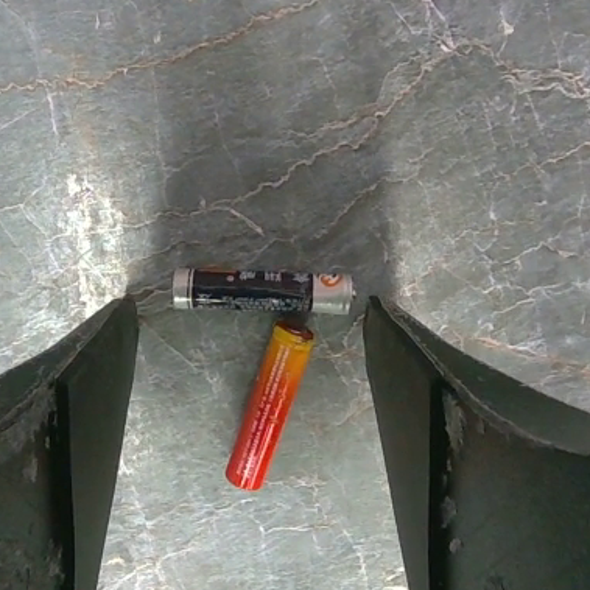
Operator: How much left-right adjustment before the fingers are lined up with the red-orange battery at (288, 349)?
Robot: 10 mm right
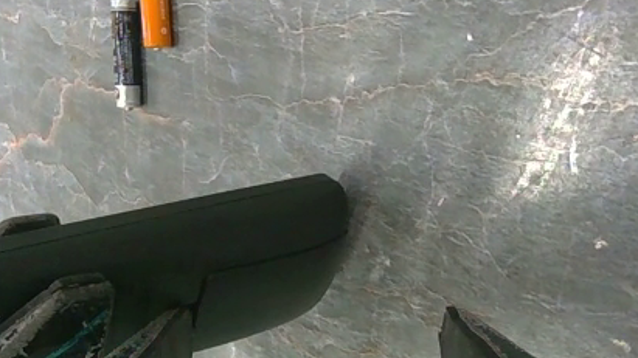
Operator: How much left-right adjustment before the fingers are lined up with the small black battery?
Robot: 73 mm left
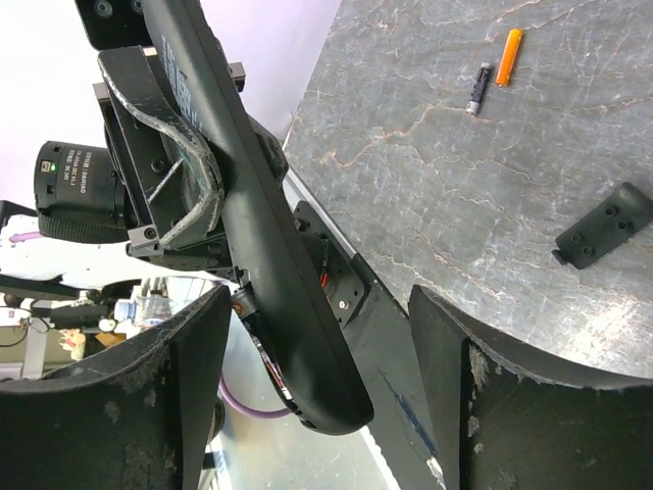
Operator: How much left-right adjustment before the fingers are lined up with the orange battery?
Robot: 157 mm right
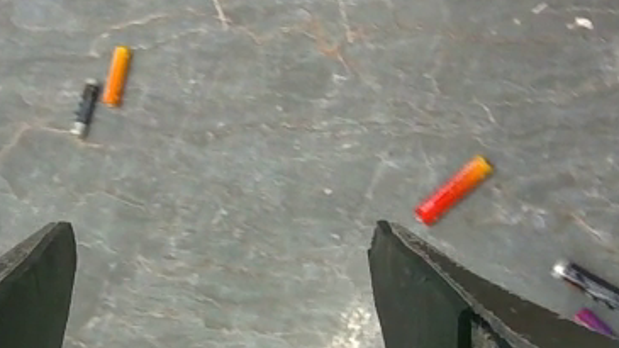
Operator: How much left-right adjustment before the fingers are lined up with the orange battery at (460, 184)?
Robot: 117 mm right
